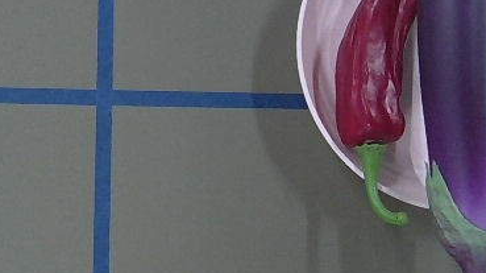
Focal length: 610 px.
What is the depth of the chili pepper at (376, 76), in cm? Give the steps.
Real span ≈ 3.7 cm
Edge pixels: (336, 75), (401, 78)
Apparent span = sqrt((401 - 336)^2 + (78 - 75)^2) = 65 px
Distance = focal length * real span / apparent span = 610 * 3.7 / 65 = 34.7 cm
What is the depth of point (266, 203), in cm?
39.0
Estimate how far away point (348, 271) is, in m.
0.391
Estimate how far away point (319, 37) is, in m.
0.385
